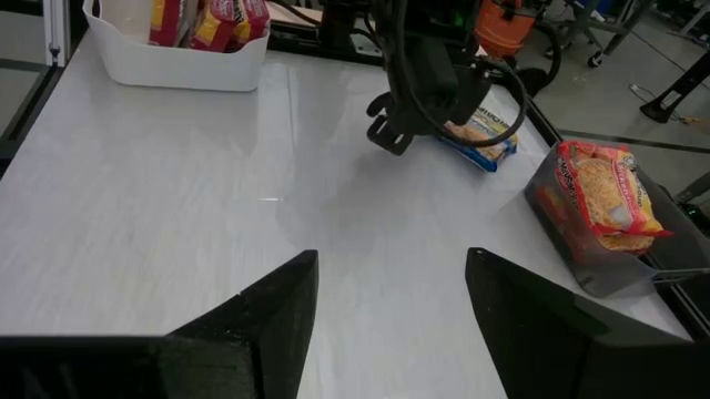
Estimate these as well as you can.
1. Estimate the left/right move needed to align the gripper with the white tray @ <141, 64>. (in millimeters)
left by 262 mm
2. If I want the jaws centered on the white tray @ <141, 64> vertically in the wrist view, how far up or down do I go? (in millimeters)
up by 59 mm
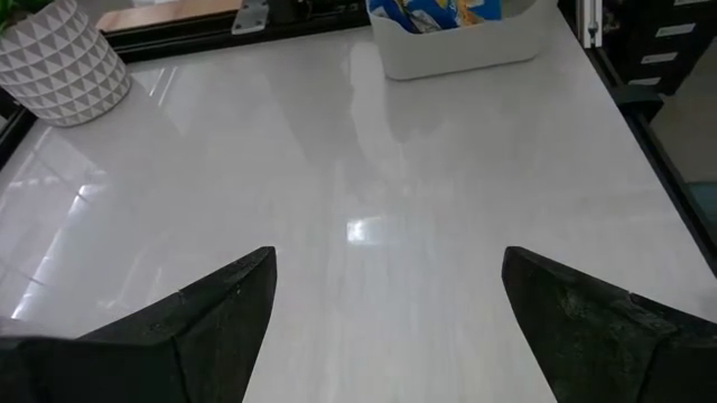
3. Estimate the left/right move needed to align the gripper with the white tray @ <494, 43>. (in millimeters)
right by 128 mm
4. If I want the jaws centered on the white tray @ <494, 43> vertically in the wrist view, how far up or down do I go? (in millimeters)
up by 86 mm
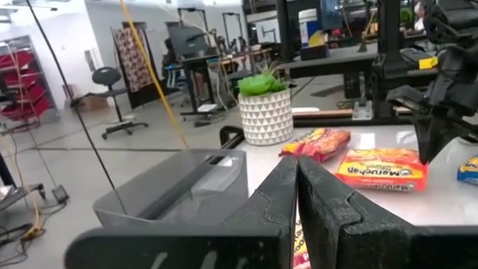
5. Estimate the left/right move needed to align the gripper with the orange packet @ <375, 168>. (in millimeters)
right by 151 mm
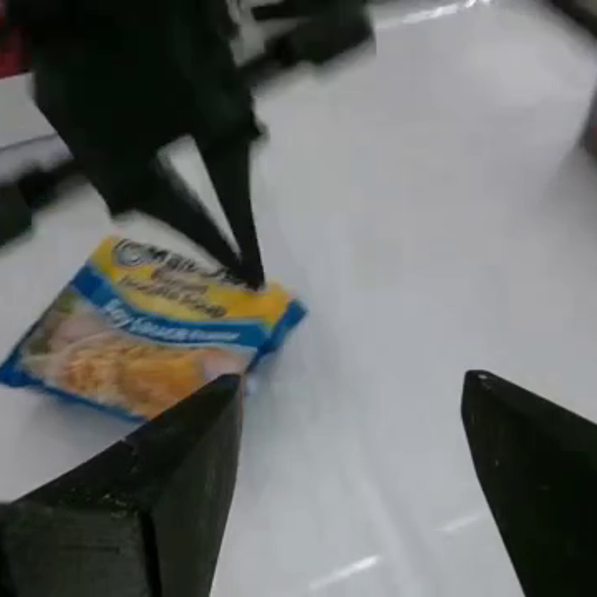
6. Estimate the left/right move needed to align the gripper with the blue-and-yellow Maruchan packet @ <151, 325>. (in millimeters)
left by 92 mm
